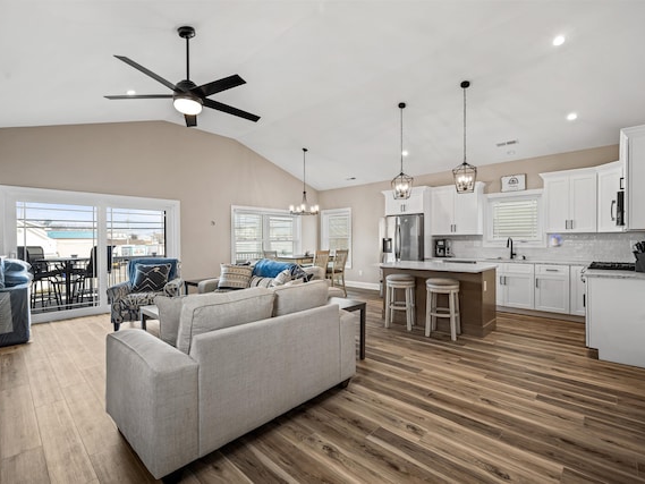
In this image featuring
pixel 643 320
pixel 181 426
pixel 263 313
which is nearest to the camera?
pixel 181 426

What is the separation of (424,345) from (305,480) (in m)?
2.51

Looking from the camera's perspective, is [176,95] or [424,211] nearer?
[176,95]

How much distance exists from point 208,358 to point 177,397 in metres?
0.22

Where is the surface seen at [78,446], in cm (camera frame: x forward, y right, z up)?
(205, -148, -124)

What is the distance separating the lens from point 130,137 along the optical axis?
582cm

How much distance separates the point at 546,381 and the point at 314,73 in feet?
14.0

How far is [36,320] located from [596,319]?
7.26 metres

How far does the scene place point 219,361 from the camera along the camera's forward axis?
185cm

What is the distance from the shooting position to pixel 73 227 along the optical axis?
5.37 meters

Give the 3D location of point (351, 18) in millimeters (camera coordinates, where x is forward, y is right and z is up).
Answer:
(3276, 292, 2197)

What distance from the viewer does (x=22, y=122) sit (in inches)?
184

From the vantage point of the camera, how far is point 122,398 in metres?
1.92

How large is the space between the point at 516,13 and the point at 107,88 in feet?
15.0

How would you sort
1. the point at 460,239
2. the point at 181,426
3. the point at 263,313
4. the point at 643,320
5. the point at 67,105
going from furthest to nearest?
the point at 460,239
the point at 67,105
the point at 643,320
the point at 263,313
the point at 181,426

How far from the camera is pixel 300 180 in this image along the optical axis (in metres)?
8.89

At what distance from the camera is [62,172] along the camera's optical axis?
520cm

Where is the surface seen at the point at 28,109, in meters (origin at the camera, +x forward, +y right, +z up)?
(4.23, -3.66, 1.65)

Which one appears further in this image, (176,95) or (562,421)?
(176,95)

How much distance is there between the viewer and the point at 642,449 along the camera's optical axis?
1.94m

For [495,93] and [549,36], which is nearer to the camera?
[549,36]

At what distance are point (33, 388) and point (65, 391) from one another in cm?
32

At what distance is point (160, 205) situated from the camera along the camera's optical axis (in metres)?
6.26
